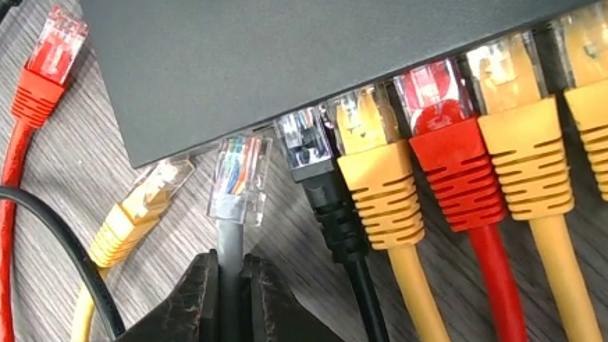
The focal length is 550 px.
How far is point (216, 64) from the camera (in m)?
0.119
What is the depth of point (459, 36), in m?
0.094
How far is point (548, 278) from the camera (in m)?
0.105
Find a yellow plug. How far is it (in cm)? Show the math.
Location: (374, 166)
Endpoints: (369, 236), (421, 215)
Size in pixels = √((421 - 369)² + (236 - 215)²) = 56 px
Physical size ≈ 1.2 cm
Depth = focal length · physical size / size in pixels = 550 · 1.2 / 56 = 11.8 cm
